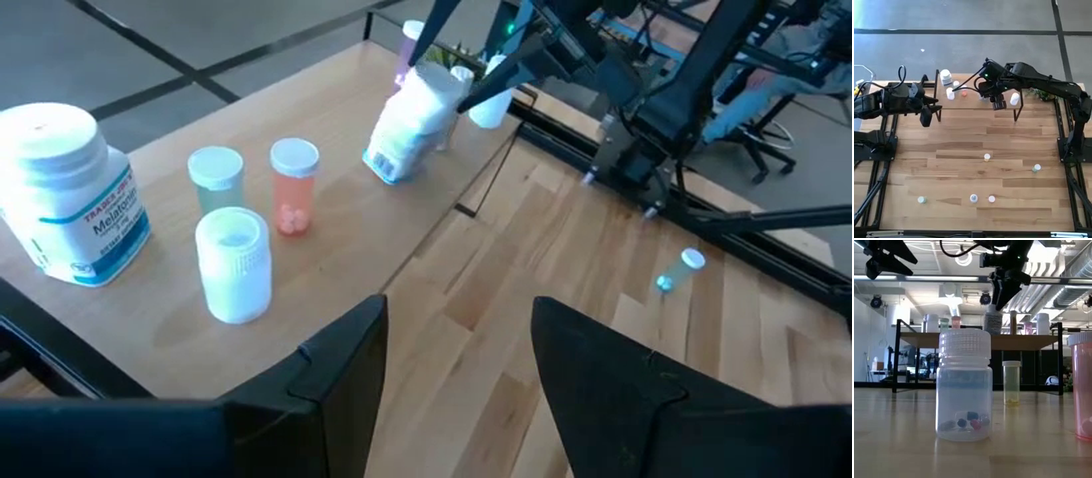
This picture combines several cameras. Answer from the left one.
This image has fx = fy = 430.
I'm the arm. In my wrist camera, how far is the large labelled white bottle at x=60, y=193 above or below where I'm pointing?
13 millimetres up
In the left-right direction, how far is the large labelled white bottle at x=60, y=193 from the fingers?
169 millimetres to the left
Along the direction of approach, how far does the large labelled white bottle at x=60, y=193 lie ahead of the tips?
83 millimetres
